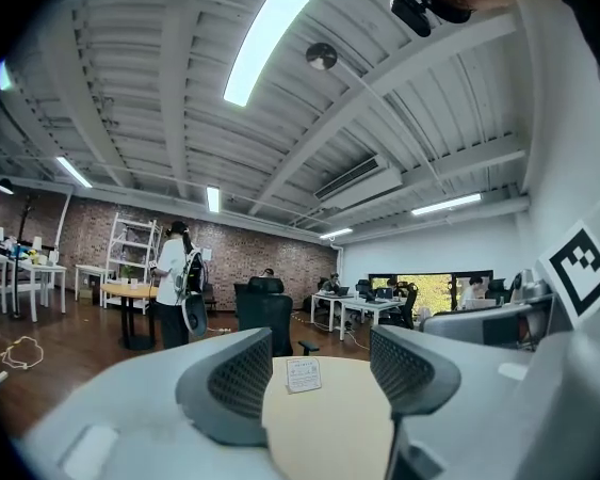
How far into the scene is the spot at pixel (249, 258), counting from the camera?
about 170.6 in
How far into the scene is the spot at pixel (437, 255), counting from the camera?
about 117.2 in
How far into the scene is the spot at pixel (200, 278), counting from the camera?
about 60.8 in
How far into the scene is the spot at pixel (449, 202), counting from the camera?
about 71.9 in
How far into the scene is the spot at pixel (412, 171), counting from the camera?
about 82.5 in
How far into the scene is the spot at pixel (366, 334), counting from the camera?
about 107.3 in
